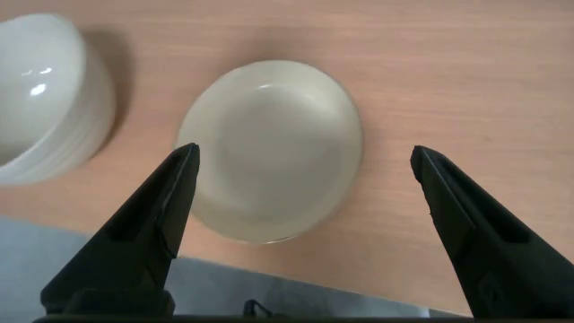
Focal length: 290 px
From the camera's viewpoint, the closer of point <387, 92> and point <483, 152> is point <483, 152>.
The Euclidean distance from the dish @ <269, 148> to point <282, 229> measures 6.5 centimeters.
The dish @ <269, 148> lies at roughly 23.2 centimeters from the camera.
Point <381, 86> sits 23.6 centimeters from the camera.
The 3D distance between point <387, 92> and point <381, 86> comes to 0.8 centimeters.
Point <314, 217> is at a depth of 20.3 centimeters.
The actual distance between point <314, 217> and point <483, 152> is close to 12.6 centimeters.
